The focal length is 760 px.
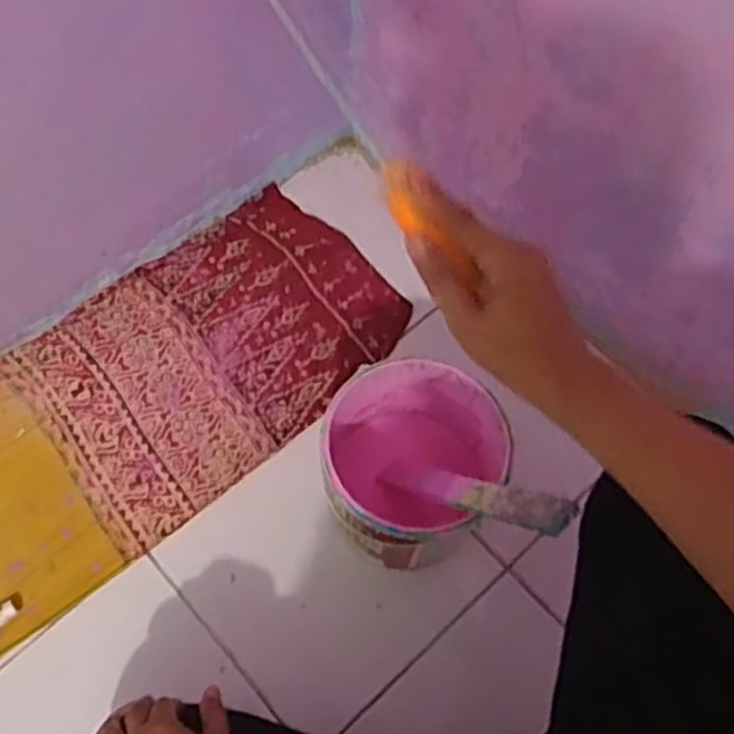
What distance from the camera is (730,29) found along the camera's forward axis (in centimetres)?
64.4

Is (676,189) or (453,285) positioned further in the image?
(676,189)

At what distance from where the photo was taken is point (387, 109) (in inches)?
41.09

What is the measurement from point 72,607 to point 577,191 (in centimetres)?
74.9

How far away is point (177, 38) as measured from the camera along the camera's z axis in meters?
0.824

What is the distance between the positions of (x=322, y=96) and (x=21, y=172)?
0.424 meters

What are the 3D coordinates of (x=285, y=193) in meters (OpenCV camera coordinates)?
(-0.121, -0.256, 1.123)

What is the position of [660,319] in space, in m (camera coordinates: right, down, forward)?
(0.345, -0.056, 0.919)

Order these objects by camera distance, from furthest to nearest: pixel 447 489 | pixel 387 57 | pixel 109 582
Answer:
pixel 387 57 → pixel 109 582 → pixel 447 489

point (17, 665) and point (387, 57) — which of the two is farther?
point (387, 57)

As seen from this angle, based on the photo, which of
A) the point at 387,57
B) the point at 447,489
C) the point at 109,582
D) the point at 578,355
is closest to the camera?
the point at 578,355

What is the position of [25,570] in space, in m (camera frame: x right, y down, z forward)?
(-0.394, 0.235, 0.855)

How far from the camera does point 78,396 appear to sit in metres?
0.961

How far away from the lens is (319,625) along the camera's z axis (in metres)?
0.850

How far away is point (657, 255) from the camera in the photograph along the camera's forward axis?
864 millimetres

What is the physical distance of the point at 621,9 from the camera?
71.1 cm

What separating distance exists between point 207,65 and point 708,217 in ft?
1.867

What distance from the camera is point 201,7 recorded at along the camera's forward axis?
0.807 meters

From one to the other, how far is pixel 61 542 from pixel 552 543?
56.4 centimetres

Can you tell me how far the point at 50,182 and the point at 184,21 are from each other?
23.2cm

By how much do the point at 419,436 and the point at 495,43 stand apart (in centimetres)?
45.0

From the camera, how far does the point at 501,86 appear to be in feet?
2.896

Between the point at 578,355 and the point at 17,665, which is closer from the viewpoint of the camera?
the point at 578,355
